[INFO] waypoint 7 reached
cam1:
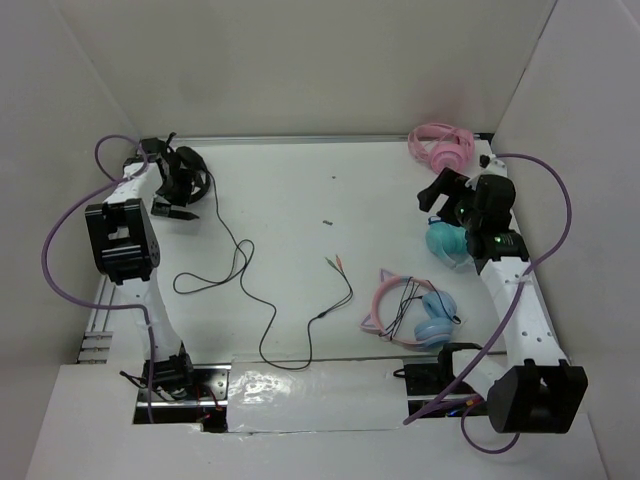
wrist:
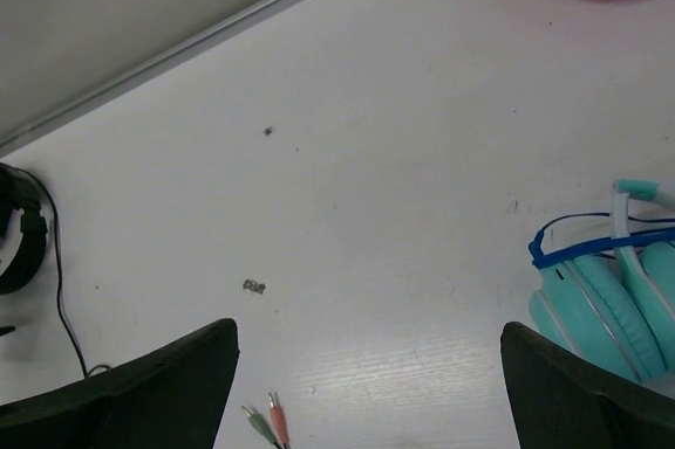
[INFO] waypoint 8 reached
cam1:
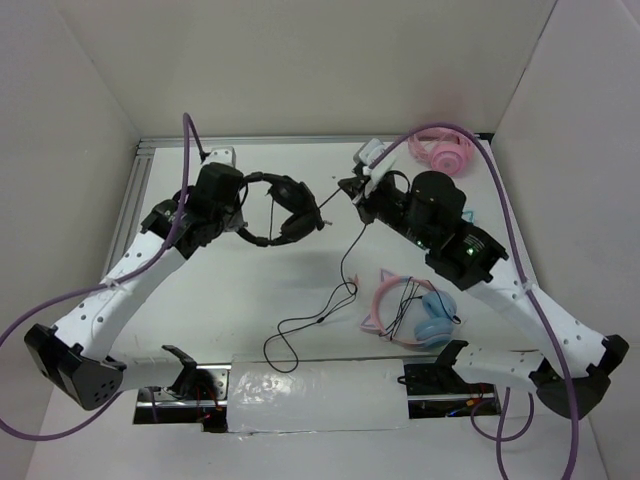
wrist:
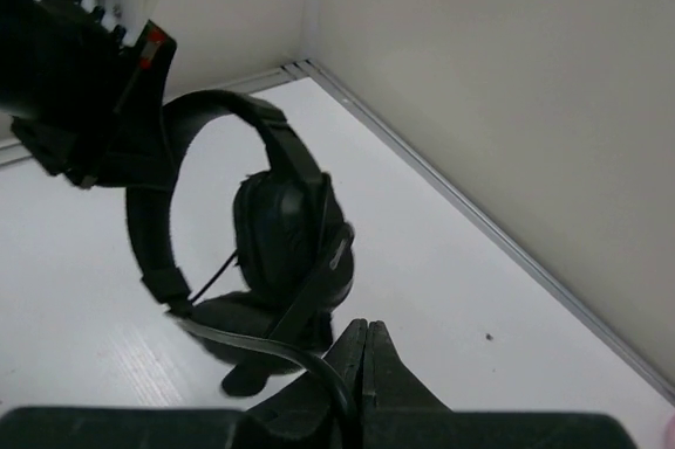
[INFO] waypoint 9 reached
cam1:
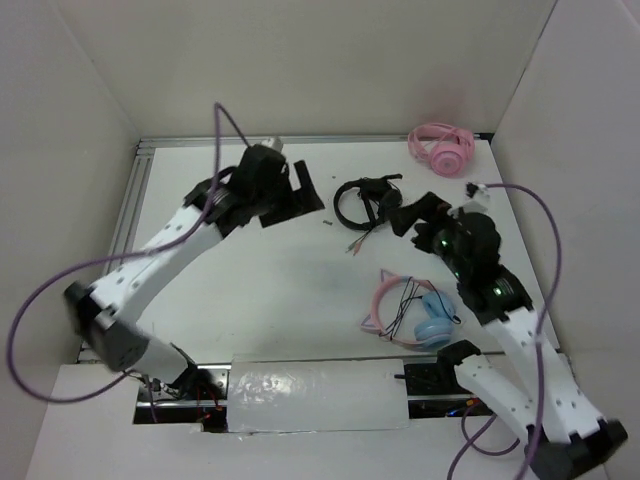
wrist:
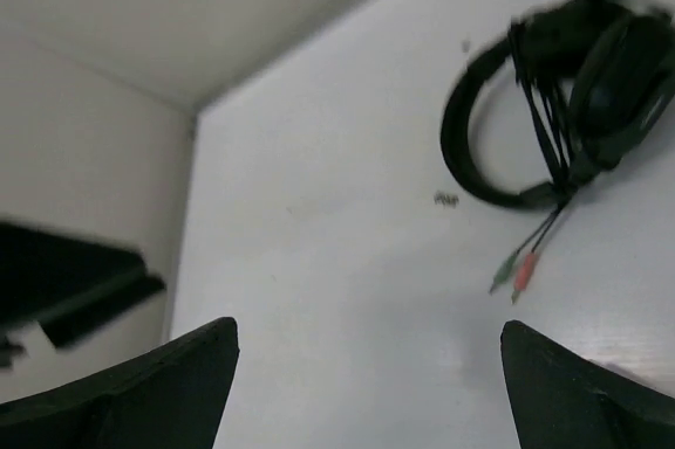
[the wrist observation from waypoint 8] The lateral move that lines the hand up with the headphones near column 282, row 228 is 5.3 cm left.
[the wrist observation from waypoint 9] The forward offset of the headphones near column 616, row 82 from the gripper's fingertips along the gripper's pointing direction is 21.3 cm.
